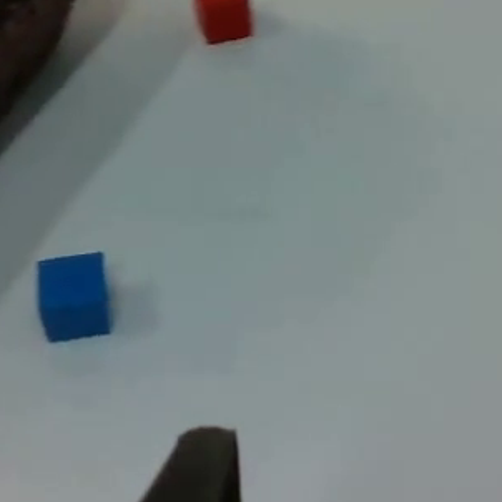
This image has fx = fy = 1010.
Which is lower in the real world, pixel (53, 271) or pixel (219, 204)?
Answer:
pixel (219, 204)
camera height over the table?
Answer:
382 mm
